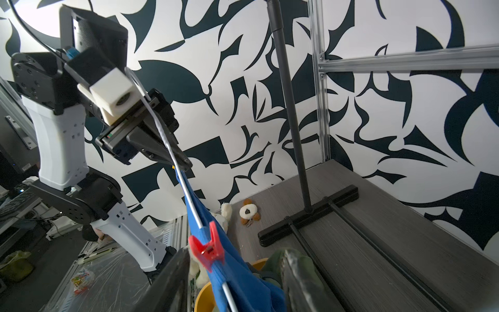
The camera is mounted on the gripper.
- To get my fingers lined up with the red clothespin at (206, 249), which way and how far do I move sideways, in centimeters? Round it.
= 3 to the left
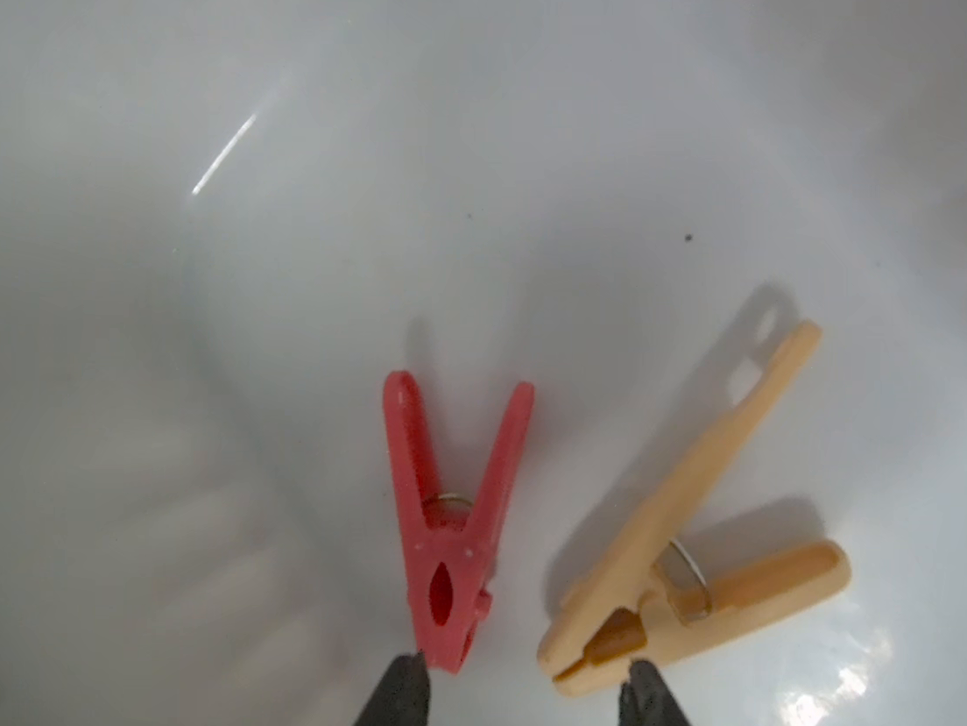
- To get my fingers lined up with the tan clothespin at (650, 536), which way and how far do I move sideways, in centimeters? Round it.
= 2 to the right
